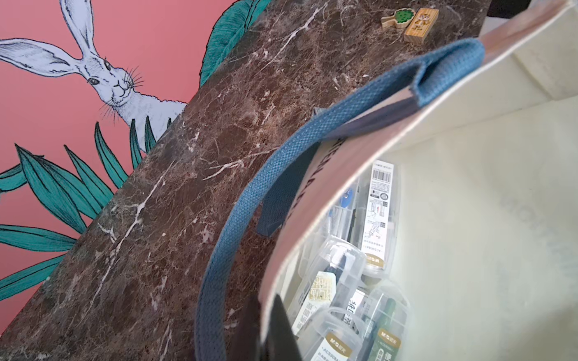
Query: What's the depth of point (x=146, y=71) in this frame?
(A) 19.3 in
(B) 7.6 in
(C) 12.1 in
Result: A
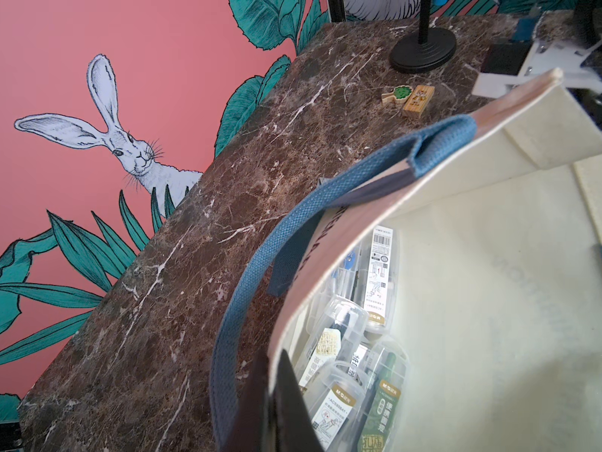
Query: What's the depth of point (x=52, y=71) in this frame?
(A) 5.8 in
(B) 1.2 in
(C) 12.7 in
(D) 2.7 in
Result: C
